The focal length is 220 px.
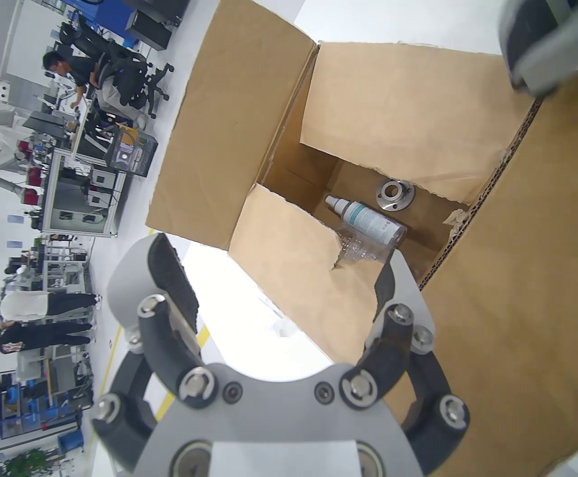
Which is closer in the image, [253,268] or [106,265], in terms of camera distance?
[253,268]

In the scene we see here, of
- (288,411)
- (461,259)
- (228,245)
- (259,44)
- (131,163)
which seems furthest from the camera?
(131,163)

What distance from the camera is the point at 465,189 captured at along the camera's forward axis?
7.13 inches

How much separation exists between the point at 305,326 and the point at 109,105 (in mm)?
3549

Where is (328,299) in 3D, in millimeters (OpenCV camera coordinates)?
(50, 64, 230)

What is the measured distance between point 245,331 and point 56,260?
17.854ft

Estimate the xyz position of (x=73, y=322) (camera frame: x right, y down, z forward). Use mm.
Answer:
(-3645, 1453, 3544)

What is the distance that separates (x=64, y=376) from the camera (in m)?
3.538

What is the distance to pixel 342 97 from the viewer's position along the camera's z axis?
0.826ft

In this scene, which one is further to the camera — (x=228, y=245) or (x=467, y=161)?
(x=228, y=245)

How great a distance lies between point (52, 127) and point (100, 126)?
0.494 metres

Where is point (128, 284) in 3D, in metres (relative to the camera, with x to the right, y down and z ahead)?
(-0.065, 0.019, 0.088)

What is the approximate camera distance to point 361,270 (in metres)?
0.212

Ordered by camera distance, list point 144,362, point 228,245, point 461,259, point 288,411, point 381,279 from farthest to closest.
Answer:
point 228,245, point 461,259, point 381,279, point 144,362, point 288,411

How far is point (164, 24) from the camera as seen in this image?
2.601m

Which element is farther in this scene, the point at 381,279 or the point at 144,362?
the point at 381,279

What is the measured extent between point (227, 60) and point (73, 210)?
145.45 inches

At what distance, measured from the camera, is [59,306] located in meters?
3.224

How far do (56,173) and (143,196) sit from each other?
110.3 cm

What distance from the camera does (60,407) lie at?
3.391 metres

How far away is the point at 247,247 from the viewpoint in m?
0.315

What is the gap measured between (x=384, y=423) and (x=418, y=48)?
0.940 feet

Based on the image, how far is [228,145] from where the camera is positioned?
0.286 m
